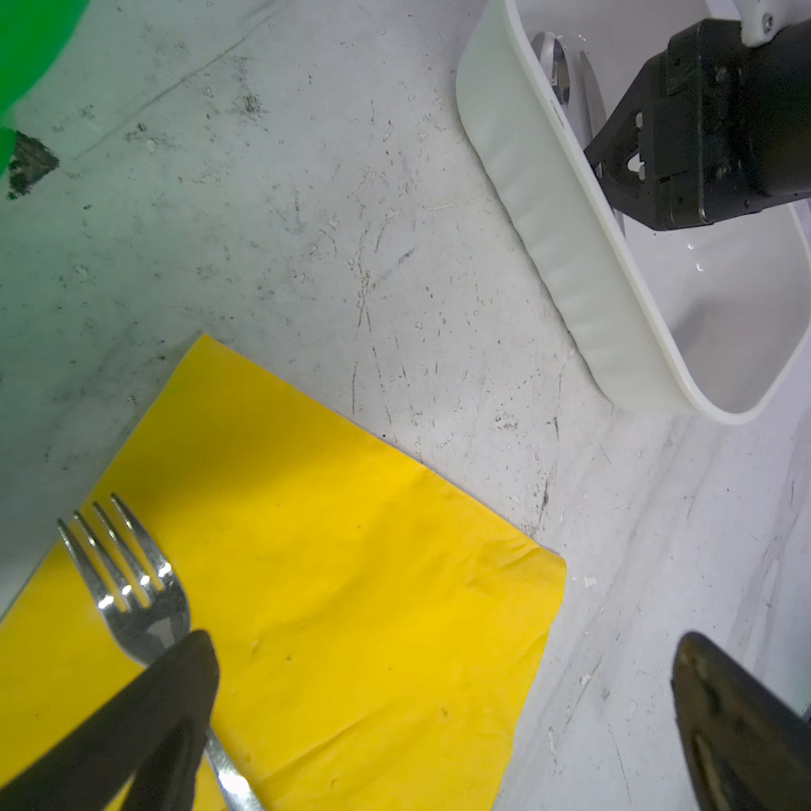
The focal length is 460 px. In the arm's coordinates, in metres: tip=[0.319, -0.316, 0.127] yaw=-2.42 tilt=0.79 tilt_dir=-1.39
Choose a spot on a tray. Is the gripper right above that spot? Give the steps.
Tray: pixel (570, 232)
Spot straight below the gripper: (326, 583)
Offset right in the picture ≈ 0.099 m
Offset up in the picture ≈ 0.147 m
Picture right, in the arm's axes = (cos(yaw), sin(yaw)) = (cos(-2.42), sin(-2.42)) = (-0.751, -0.661)
Picture up, in the arm's axes = (-sin(yaw), cos(yaw)) = (0.661, -0.751)
Move = offset right · picture right + offset up · picture up = 0.099 · (-0.751, -0.661) + 0.147 · (0.661, -0.751) = (0.023, -0.176) m
Goal = tip + move = (0.319, -0.316) + (0.023, -0.176) = (0.342, -0.492) m
Length of the move = √(0.023² + (-0.176)²) = 0.177 m
Lined up (within 0.02 m)? 0.177 ≥ 0.02, so no
